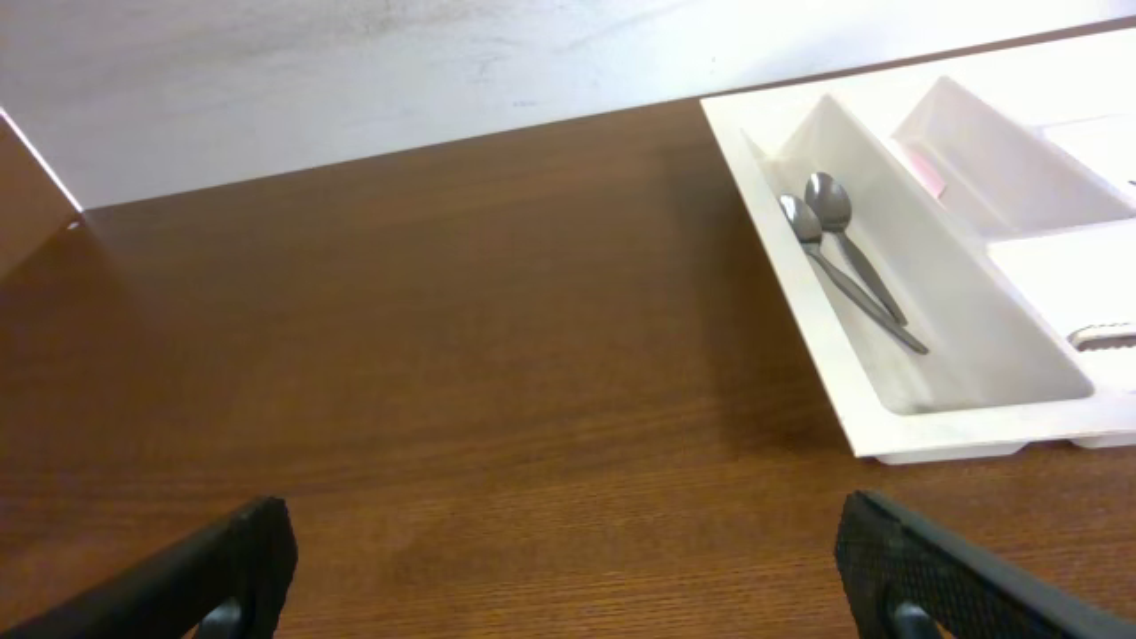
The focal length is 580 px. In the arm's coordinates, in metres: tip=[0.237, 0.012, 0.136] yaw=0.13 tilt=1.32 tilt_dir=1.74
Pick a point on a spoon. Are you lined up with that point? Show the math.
Spoon: pixel (826, 196)
Where the gripper would land if lowered straight down: below the picture
Gap right in the picture ≈ 0.148 m
Gap up in the picture ≈ 0.286 m
Picture right, in the arm's axes = (cos(yaw), sin(yaw)) = (cos(0.13), sin(0.13)) = (0.992, 0.130)
Picture up, in the arm's axes = (-sin(yaw), cos(yaw)) = (-0.130, 0.992)
Move = gap right × picture right + gap up × picture up = 0.148 × (0.992, 0.130) + 0.286 × (-0.130, 0.992) = (0.110, 0.303) m
Target = tip + move = (0.237, 0.012) + (0.110, 0.303) = (0.347, 0.315) m
Length of the move = √(0.110² + 0.303²) = 0.322 m
Lined up (within 0.02 m)? 0.322 ≥ 0.02, so no
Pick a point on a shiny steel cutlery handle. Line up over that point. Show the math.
Shiny steel cutlery handle: pixel (842, 281)
Where the gripper would land if lowered straight down: below the picture
Gap right in the picture ≈ 0.140 m
Gap up in the picture ≈ 0.222 m
Picture right, in the arm's axes = (cos(yaw), sin(yaw)) = (cos(0.13), sin(0.13)) = (0.992, 0.130)
Picture up, in the arm's axes = (-sin(yaw), cos(yaw)) = (-0.130, 0.992)
Move = gap right × picture right + gap up × picture up = 0.140 × (0.992, 0.130) + 0.222 × (-0.130, 0.992) = (0.110, 0.238) m
Target = tip + move = (0.237, 0.012) + (0.110, 0.238) = (0.347, 0.250) m
Length of the move = √(0.110² + 0.238²) = 0.262 m
Lined up already (within 0.02 m)? 0.262 ≥ 0.02, so no
